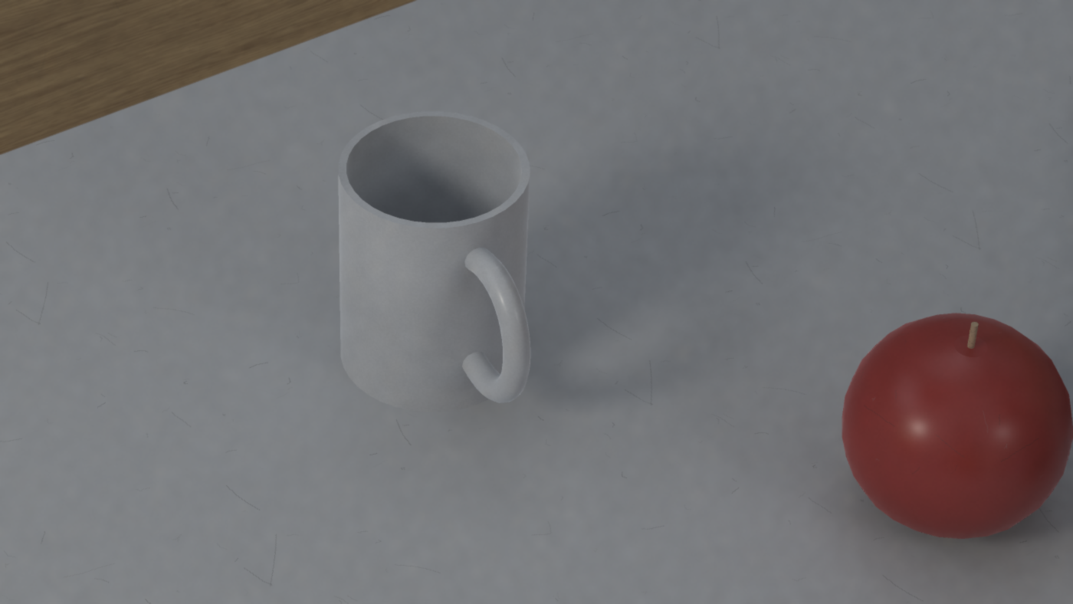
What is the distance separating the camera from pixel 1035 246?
1.150 metres

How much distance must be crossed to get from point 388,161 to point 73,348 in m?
0.142

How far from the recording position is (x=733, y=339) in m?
1.099

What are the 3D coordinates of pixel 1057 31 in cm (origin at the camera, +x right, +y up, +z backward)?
(23.4, 12.2, -126.9)

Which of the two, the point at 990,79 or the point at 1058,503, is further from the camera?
the point at 990,79

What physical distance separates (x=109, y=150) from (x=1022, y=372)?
1.341ft

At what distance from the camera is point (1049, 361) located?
999 mm

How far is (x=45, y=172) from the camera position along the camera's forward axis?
3.822 ft

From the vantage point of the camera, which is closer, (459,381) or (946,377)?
(946,377)

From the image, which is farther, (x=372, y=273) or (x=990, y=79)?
(x=990, y=79)

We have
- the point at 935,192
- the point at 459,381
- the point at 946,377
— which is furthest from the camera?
the point at 935,192

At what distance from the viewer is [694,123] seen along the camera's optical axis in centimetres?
120.6

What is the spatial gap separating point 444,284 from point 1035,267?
0.263 m

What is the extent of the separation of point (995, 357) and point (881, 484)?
6.0 cm

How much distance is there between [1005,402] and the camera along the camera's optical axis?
0.972m

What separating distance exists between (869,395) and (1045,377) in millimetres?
61

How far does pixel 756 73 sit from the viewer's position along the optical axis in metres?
1.236

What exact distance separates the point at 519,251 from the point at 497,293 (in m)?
0.041

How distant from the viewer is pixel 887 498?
991 millimetres

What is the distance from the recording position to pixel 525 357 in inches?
39.64

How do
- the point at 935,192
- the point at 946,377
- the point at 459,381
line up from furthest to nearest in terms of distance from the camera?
the point at 935,192
the point at 459,381
the point at 946,377

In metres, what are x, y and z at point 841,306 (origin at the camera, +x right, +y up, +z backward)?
(0.121, -0.002, -1.116)

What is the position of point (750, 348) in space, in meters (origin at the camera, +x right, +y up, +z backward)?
(0.083, -0.018, -1.095)
